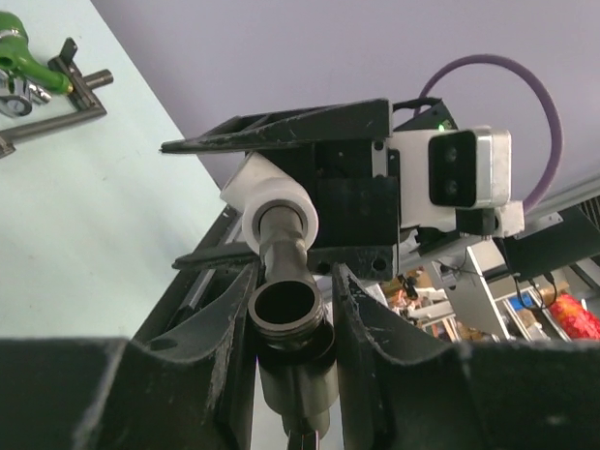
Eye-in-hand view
1. Please determine whether pixel (x=79, y=146) is closer to the camera than the white elbow fitting at (x=253, y=183). Answer yes or no.
no
2. Has the thin pipe at (x=52, y=117) got more than 1100 millimeters of space between it and the camera? Answer yes or no.
no
3. what is distance of the short dark grey metal faucet at (x=288, y=315) to the camera
roughly 115 millimeters
4. Depth check: is pixel (x=235, y=76) in front of pixel (x=72, y=281) from the camera's point of view? Answer yes or no.
no
5. From the viewpoint of this shot, is pixel (x=476, y=324) under 520 millimeters away? Answer yes or no.
no
6. what depth is pixel (x=140, y=331) at
roughly 448 millimeters
7. How far is pixel (x=332, y=346) from where the picture was taken?
roughly 111 millimeters
